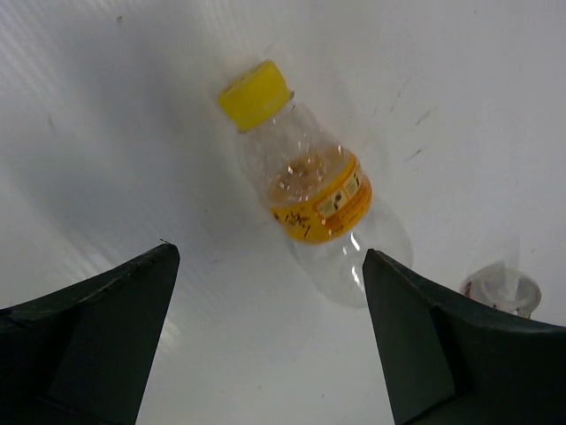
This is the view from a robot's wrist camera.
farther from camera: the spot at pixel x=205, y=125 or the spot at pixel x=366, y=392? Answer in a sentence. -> I'd go with the spot at pixel x=366, y=392.
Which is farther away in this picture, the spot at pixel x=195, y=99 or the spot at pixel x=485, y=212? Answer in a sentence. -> That's the spot at pixel x=485, y=212.
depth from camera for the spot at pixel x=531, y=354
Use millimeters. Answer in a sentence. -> The spot at pixel x=531, y=354 sits about 49 millimeters away.
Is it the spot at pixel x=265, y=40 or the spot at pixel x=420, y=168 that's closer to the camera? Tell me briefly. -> The spot at pixel x=265, y=40, I think.
